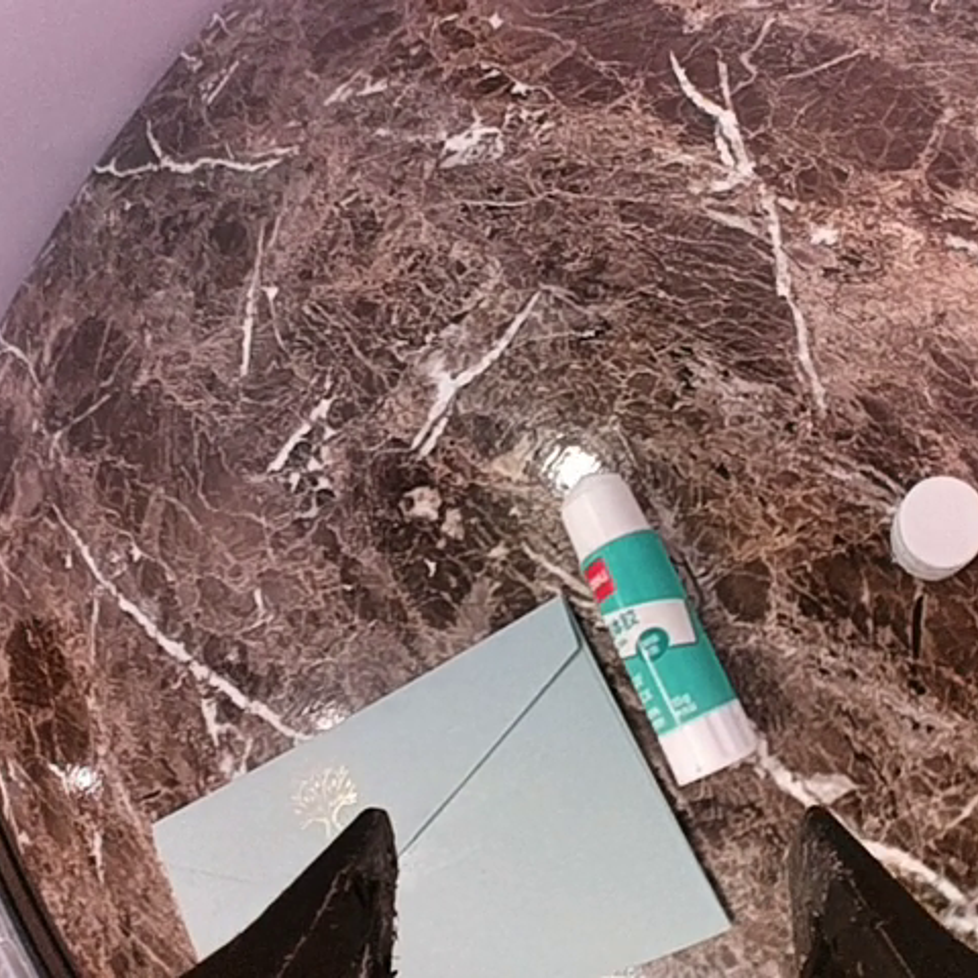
(1) Seen by the camera, which item is not farther right, the round white cap at (942, 520) or the gold tree emblem?
Solution: the gold tree emblem
(2) If the round white cap at (942, 520) drifted to the left in the image, would it gain clearance from the gold tree emblem?
Solution: no
(3) Reading the image from its top edge downward, does the gold tree emblem come before the round white cap at (942, 520)?
Solution: no
(4) If the robot must leave behind whichever item appears nearer the top of the photo, which of the round white cap at (942, 520) or the gold tree emblem does it take?
Solution: the gold tree emblem
